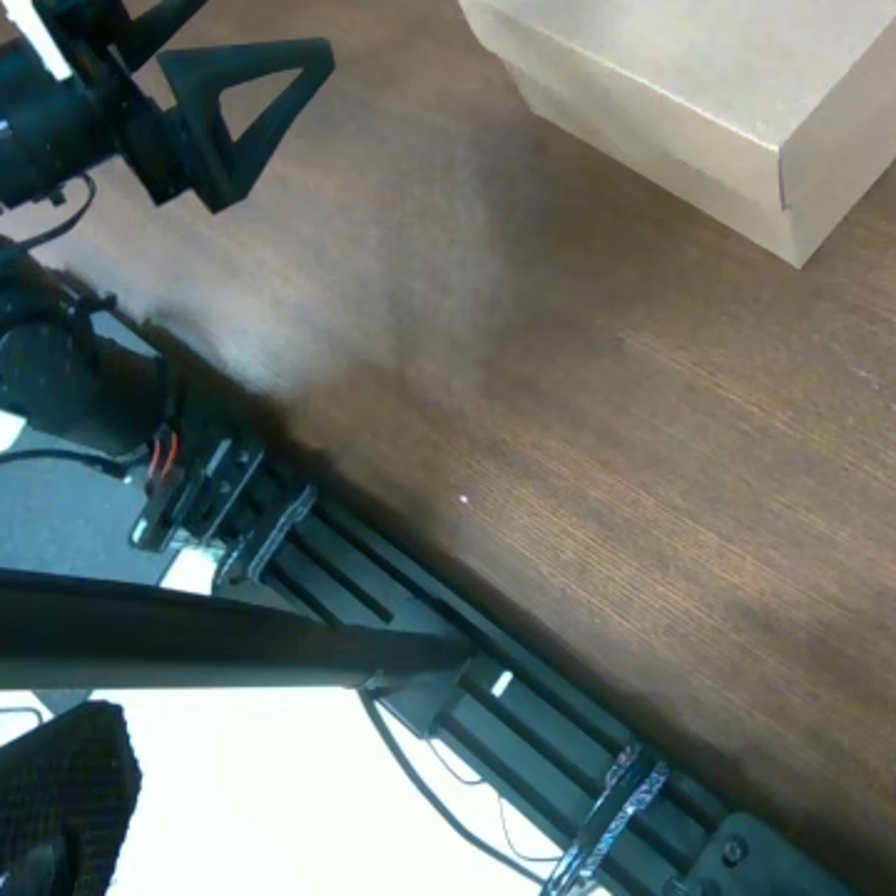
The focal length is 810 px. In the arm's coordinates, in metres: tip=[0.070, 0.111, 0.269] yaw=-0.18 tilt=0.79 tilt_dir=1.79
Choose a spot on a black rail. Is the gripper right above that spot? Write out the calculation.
Black rail: pixel (481, 663)
Spot straight below the gripper: (764, 700)
Offset right in the picture ~ -0.126 m
Offset up in the picture ~ 0.016 m
Picture right, in the arm's axes = (cos(yaw), sin(yaw)) = (cos(-0.18), sin(-0.18)) = (0.984, -0.179)
Picture up, in the arm's axes = (-sin(yaw), cos(yaw)) = (0.179, 0.984)
Move = offset right * picture right + offset up * picture up = -0.126 * (0.984, -0.179) + 0.016 * (0.179, 0.984) = (-0.121, 0.038) m
Target = tip + move = (0.070, 0.111) + (-0.121, 0.038) = (-0.051, 0.149) m
Length of the move = sqrt((-0.121)**2 + 0.038**2) = 0.127 m
Lined up (within 0.02 m)? 0.127 >= 0.02, so no
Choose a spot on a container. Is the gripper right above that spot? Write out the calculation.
Container: pixel (730, 90)
Spot straight below the gripper: (764, 700)
Offset right in the picture ~ 0.015 m (as if seen from straight overhead; perspective puts the point's pixel left of the landing spot)
Offset up in the picture ~ 0.228 m
Picture right, in the arm's axes = (cos(yaw), sin(yaw)) = (cos(-0.18), sin(-0.18)) = (0.984, -0.179)
Picture up, in the arm's axes = (-sin(yaw), cos(yaw)) = (0.179, 0.984)
Move = offset right * picture right + offset up * picture up = 0.015 * (0.984, -0.179) + 0.228 * (0.179, 0.984) = (0.056, 0.222) m
Target = tip + move = (0.070, 0.111) + (0.056, 0.222) = (0.126, 0.333) m
Length of the move = sqrt(0.056**2 + 0.222**2) = 0.229 m
Lined up (within 0.02 m)? 0.229 >= 0.02, so no
